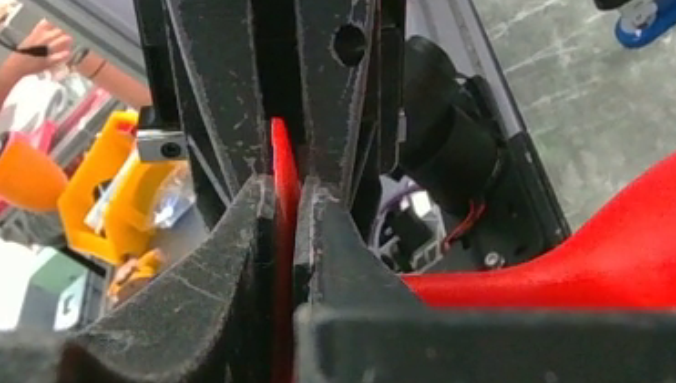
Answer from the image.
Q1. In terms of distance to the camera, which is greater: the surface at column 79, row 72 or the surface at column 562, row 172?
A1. the surface at column 79, row 72

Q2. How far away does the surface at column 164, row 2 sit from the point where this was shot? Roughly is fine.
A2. approximately 7 inches

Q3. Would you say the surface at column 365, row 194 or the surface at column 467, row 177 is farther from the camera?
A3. the surface at column 467, row 177

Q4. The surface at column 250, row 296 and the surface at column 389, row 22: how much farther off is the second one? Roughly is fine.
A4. approximately 5 inches

